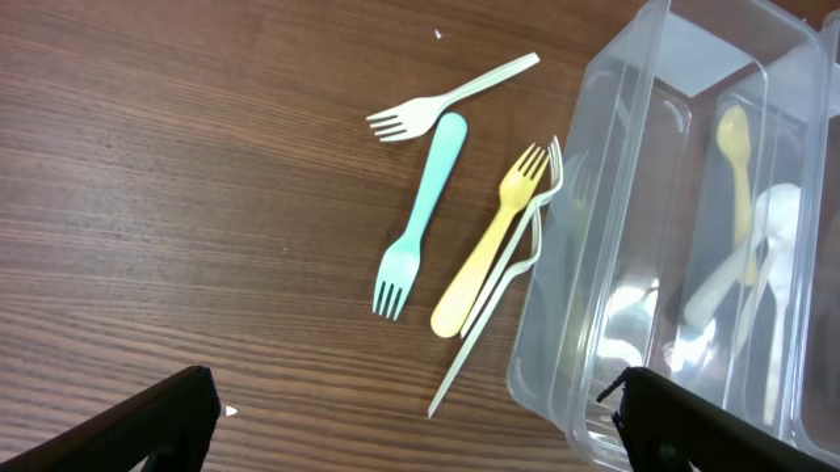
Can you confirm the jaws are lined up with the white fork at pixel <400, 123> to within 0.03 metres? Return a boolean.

true

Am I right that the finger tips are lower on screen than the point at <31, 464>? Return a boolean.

false

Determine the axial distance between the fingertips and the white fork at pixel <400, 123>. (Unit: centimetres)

roughly 24.4 centimetres

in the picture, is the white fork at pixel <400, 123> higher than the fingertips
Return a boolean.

true

